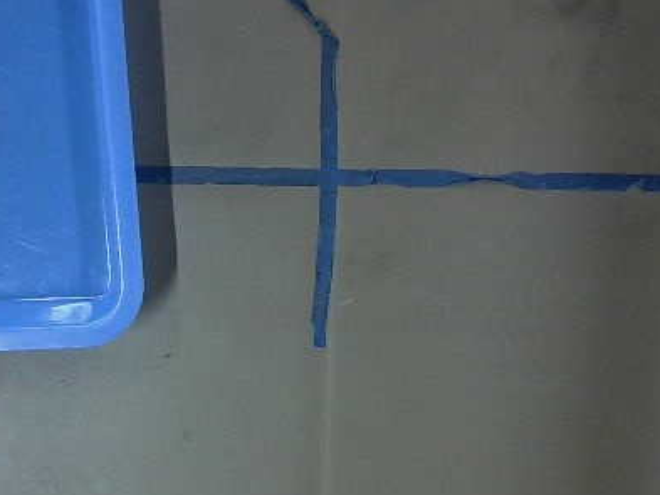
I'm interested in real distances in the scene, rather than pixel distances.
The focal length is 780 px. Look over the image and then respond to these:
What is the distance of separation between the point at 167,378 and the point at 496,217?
0.220 meters

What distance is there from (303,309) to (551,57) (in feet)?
0.661

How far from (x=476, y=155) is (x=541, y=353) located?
0.126 metres

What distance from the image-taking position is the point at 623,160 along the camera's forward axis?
0.465 meters

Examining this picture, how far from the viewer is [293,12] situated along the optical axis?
1.461 feet

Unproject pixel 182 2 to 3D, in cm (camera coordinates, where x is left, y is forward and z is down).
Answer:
(8.3, 44.1, -13.7)

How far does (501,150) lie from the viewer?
461mm

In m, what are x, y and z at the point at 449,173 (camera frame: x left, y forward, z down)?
(-0.069, 0.462, -0.043)

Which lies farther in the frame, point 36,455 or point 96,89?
point 36,455

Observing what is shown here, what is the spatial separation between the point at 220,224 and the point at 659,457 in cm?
30.6

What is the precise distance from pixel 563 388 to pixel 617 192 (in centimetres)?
12.1

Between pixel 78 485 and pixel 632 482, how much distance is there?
0.347 m

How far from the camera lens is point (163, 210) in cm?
45.6

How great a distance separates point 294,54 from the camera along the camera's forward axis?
17.65 inches

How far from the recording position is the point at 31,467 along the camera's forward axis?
1.555 ft

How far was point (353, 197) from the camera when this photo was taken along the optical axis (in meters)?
0.461

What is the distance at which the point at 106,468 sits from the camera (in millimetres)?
476

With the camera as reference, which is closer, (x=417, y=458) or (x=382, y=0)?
(x=382, y=0)

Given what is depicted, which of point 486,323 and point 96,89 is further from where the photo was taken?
point 486,323

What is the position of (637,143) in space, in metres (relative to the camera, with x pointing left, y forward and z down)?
(-0.176, 0.464, -0.059)

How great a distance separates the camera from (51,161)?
1.473ft
